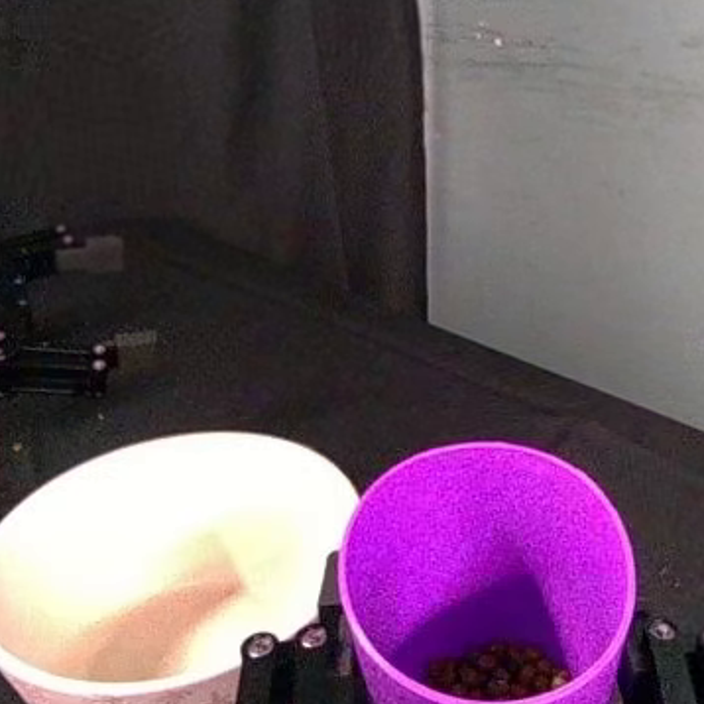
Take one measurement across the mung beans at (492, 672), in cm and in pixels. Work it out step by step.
True size ≈ 3.0 cm
Opposite edges: (427, 672), (567, 672)
Size in the image = 567 - 427 = 140 px
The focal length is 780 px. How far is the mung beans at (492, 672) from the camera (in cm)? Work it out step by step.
Depth = focal length · true size / size in the image = 780 · 3.0 / 140 = 16.7 cm
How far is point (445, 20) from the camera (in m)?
0.878
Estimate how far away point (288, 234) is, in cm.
94.9
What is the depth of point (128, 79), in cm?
81.6
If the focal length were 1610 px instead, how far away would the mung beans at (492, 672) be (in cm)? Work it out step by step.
Depth = focal length · true size / size in the image = 1610 · 3.0 / 140 = 34.5 cm
